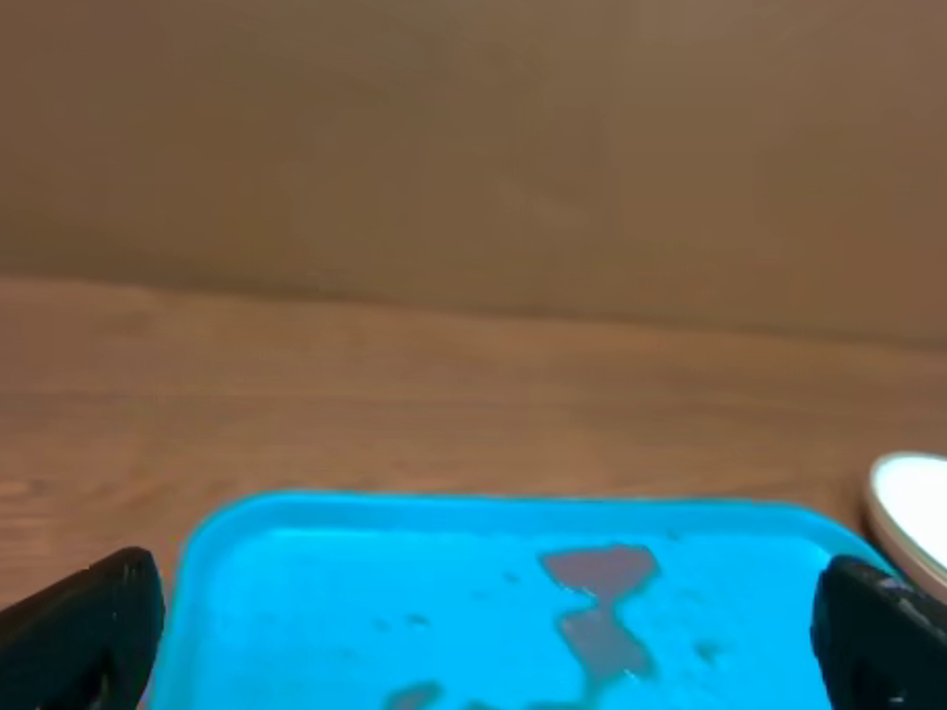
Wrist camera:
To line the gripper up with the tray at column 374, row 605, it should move 0.056 m to the left and 0.187 m down.
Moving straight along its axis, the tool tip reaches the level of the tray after 0.169 m.
